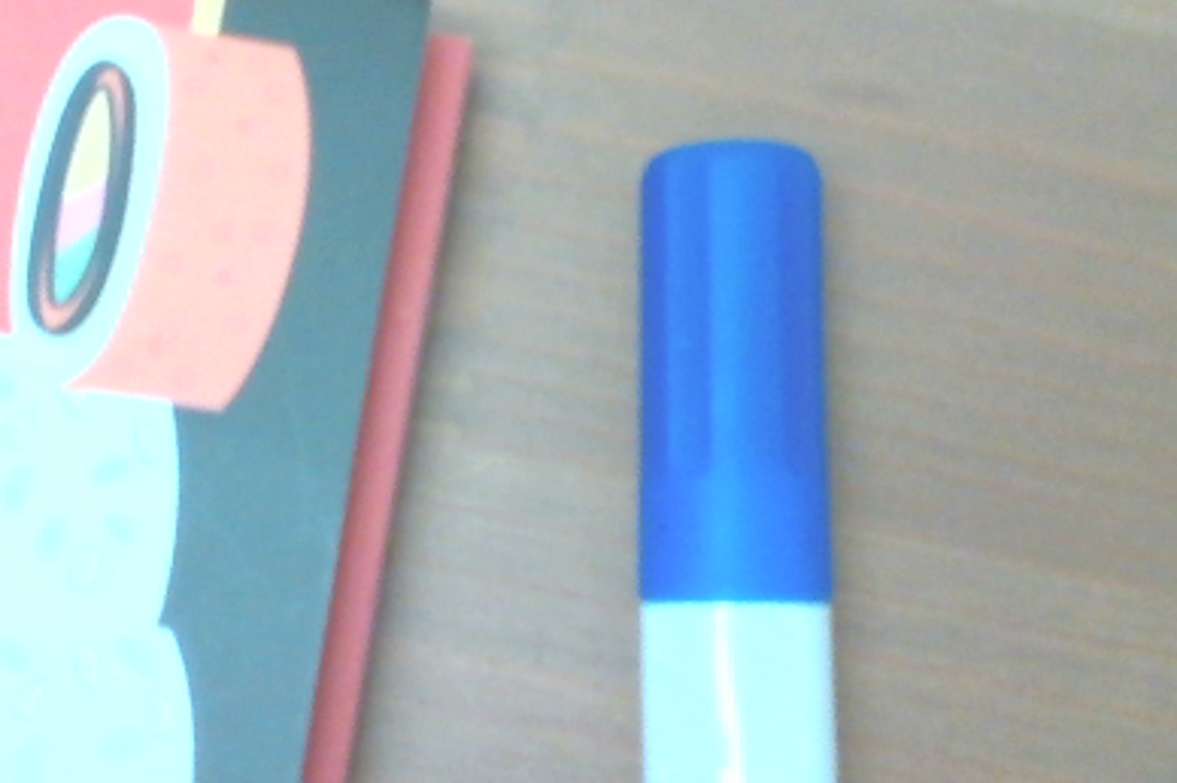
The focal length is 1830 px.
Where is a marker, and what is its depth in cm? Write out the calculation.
Pixel: (735, 547)
Edges: (640, 630), (828, 623)
Size in pixels = √((828 - 640)² + (630 - 623)²) = 188 px
True size ≈ 1.4 cm
Depth = focal length · true size / size in pixels = 1830 · 1.4 / 188 = 13.6 cm
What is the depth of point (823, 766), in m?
0.142
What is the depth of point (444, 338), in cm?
15.5
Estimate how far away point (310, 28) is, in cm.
14.4
